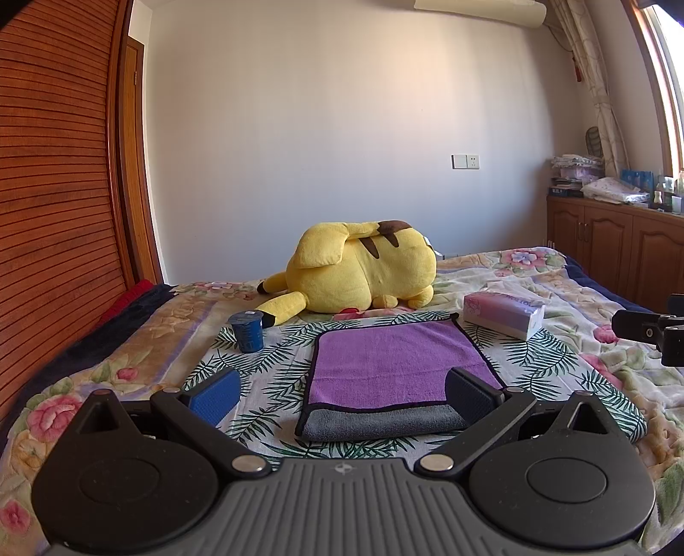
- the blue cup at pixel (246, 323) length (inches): 3.1
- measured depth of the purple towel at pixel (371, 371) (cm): 48.5
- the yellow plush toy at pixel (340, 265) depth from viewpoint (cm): 75.6
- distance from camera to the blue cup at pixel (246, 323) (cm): 56.2
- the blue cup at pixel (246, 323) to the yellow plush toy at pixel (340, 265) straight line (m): 0.286
